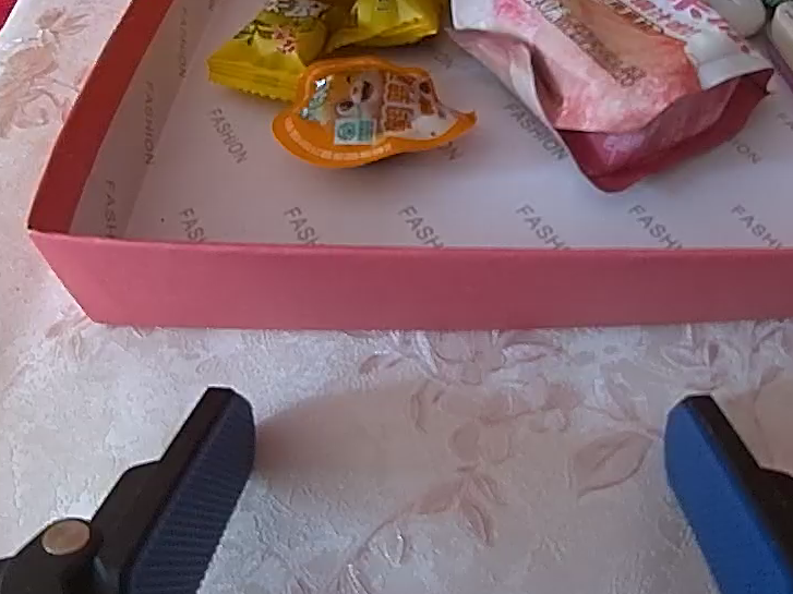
is the orange packet located at <359, 110> thinner than 2 cm across
Yes or no? No
How far away from the viewer does the pink box sit? Measure in centimetres. 15.2 cm
What is the distance between the orange packet located at <359, 110> and the pink box located at <170, 208>, measured point to point? Measure in centimetres. 5.3 cm
